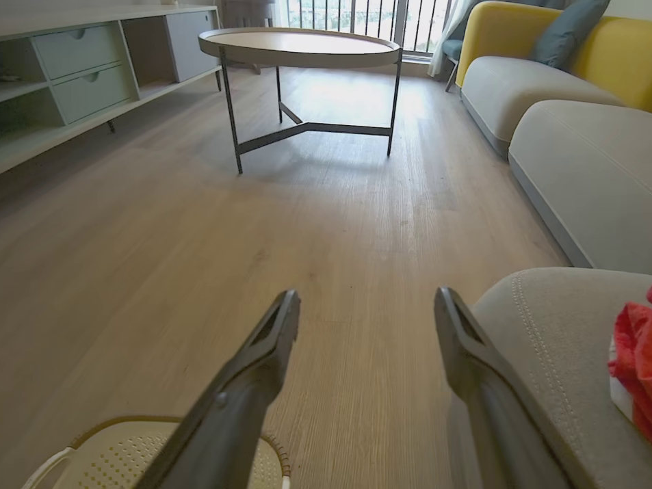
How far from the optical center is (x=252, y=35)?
1.42 m

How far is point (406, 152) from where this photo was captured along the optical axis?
162.3cm

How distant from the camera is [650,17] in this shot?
1.67 metres

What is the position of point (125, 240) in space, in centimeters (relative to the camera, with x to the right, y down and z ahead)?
(-59.9, -1.2, 107.6)

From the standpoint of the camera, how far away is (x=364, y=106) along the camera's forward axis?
2.23 m

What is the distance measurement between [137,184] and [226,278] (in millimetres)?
703

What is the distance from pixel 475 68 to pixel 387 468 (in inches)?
93.37

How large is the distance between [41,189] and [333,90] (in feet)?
6.21

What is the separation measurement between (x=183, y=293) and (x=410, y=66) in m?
3.10

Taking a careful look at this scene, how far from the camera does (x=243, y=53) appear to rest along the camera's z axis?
3.812 feet

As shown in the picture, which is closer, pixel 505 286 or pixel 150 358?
pixel 505 286

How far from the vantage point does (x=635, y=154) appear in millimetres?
764

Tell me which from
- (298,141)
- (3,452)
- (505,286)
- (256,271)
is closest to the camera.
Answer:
(505,286)

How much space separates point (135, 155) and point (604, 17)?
102.08 inches

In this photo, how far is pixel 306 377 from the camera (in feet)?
2.27

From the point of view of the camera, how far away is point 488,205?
121.8 centimetres

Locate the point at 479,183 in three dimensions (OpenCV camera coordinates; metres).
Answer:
(0.648, -0.258, 1.368)

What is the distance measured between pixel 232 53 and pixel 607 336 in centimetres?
128.9

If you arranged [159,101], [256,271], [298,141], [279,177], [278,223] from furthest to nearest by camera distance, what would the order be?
[159,101], [298,141], [279,177], [278,223], [256,271]

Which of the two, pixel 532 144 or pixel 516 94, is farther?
pixel 516 94

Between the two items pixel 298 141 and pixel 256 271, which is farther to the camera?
pixel 298 141

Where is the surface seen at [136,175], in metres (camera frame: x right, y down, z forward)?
(-0.752, -0.276, 1.424)

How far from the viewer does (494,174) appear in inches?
56.56
